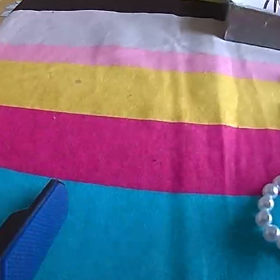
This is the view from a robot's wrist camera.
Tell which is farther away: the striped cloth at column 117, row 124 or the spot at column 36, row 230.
the striped cloth at column 117, row 124
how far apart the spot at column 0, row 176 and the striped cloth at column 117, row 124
approx. 2.8 inches
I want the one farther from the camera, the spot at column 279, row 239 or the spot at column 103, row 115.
the spot at column 103, row 115
